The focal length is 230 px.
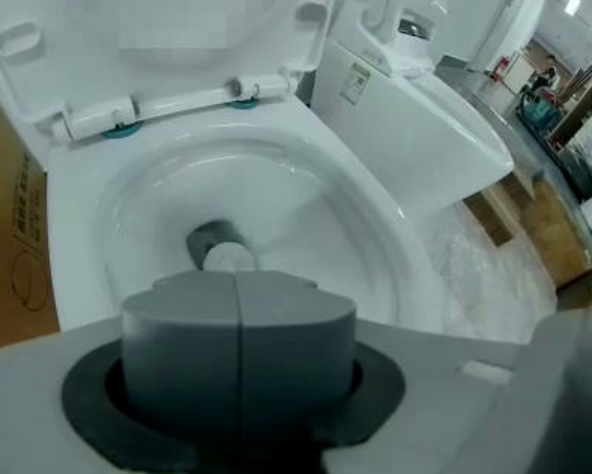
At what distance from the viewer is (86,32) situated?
8.1 cm

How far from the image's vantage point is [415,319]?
0.758ft

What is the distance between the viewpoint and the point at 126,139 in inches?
7.30

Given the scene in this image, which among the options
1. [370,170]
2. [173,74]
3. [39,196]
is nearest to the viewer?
[173,74]

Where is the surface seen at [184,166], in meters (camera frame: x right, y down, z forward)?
(-0.145, -0.092, 0.261)

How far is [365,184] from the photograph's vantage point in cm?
27.8

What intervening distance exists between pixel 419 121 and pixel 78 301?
0.681m

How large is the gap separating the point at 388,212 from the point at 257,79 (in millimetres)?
226

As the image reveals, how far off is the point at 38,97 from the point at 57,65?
0.116 feet

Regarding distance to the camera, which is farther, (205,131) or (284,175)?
(284,175)

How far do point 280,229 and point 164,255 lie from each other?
0.601ft

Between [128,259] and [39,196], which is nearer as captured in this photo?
[128,259]

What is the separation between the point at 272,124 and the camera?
0.276 m

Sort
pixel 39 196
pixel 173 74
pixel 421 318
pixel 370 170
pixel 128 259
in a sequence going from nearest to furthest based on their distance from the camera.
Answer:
1. pixel 173 74
2. pixel 128 259
3. pixel 421 318
4. pixel 39 196
5. pixel 370 170

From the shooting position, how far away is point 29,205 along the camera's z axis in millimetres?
268

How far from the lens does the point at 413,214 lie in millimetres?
767

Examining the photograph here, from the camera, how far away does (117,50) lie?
0.113 m

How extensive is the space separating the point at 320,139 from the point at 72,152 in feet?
1.006

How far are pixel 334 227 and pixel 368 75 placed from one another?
447 millimetres

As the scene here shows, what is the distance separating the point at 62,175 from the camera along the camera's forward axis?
141 millimetres

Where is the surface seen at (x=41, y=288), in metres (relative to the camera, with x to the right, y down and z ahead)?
(-0.465, 0.127, 0.261)

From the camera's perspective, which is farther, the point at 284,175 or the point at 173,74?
the point at 284,175

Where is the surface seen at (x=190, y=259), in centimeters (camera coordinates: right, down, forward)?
(-16.8, 4.1, 34.1)
